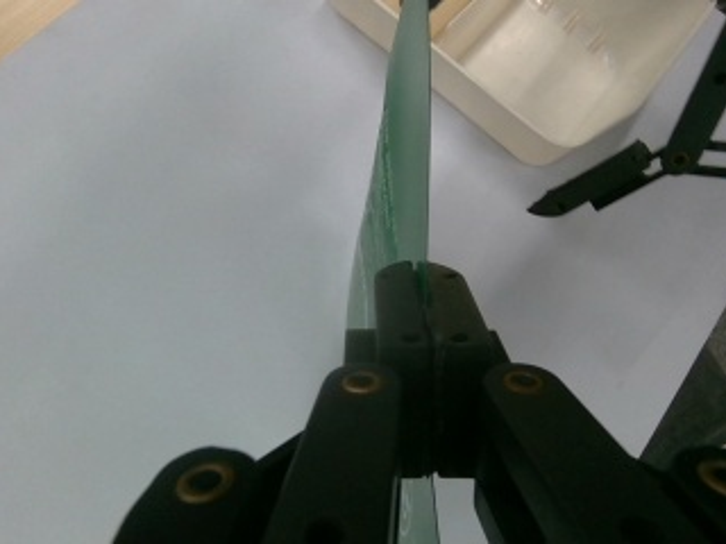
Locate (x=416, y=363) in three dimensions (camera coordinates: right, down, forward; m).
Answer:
(0.009, 0.015, 0.082)

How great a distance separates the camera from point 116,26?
33.9cm

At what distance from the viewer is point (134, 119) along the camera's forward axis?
12.86 inches

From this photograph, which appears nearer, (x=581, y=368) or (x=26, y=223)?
(x=26, y=223)

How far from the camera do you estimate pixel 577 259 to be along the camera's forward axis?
0.350 metres

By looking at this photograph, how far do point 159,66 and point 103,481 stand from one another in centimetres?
26.7

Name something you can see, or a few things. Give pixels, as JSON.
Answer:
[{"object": "bag", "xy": [402, 171]}]

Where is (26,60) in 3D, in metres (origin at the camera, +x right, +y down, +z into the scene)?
(-0.222, -0.140, 0.325)

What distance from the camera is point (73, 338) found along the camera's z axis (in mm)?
294

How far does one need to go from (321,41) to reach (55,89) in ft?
0.595

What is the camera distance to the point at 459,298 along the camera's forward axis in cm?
10.2

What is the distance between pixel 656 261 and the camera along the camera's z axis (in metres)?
0.359

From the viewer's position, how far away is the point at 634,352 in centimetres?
34.3

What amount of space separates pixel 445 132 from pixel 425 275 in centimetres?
25.7

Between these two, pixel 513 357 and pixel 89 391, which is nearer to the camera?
pixel 89 391

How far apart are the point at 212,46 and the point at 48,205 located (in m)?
0.152

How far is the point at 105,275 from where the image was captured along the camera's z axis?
30.3 centimetres

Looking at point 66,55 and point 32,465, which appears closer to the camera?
point 32,465
